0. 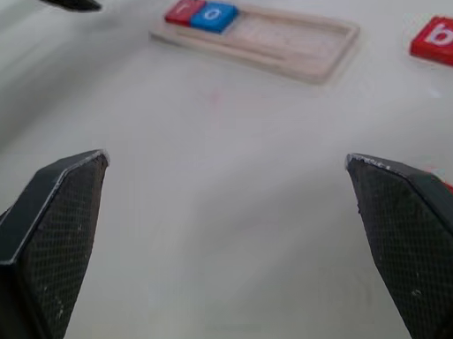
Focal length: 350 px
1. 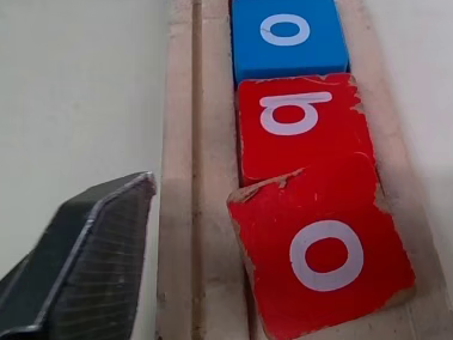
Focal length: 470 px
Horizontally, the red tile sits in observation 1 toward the right.
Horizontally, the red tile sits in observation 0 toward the right.
